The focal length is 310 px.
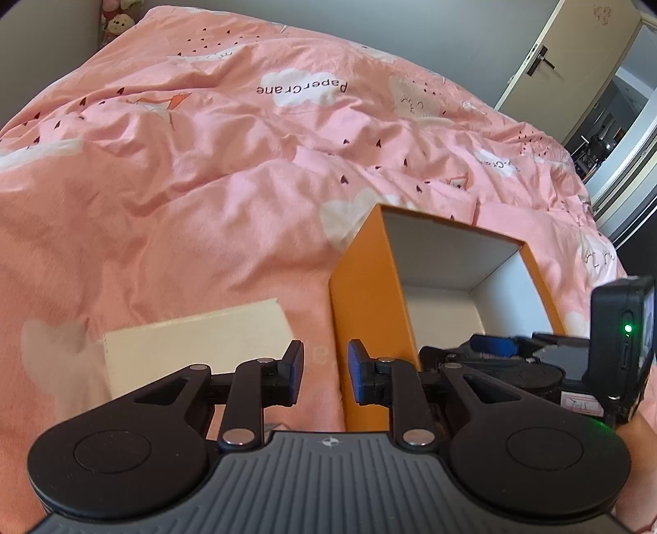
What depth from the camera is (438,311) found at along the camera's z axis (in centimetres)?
35.9

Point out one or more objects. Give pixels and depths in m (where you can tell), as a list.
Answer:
- cream flat box (193, 345): 0.211 m
- pink duvet (164, 206): 0.276 m
- door (563, 62)

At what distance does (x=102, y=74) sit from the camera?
365 mm

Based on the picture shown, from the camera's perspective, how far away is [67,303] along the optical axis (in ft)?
0.560

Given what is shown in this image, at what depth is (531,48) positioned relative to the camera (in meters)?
1.213

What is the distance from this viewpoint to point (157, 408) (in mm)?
64

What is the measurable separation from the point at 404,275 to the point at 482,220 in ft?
0.691

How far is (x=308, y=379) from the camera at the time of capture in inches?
10.02

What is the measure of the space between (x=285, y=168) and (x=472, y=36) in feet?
6.057

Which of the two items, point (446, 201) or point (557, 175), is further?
point (557, 175)

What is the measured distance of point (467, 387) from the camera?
0.080 metres

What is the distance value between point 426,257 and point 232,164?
0.831 feet

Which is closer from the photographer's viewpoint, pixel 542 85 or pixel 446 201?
pixel 446 201

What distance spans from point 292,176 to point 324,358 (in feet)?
0.680

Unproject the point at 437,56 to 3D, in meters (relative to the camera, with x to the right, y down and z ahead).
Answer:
(0.655, -1.329, 1.436)

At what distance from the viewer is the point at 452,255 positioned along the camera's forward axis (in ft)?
1.040

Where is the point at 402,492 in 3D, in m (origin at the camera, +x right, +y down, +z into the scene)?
(0.013, 0.040, 0.045)

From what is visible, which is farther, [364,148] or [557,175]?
[557,175]
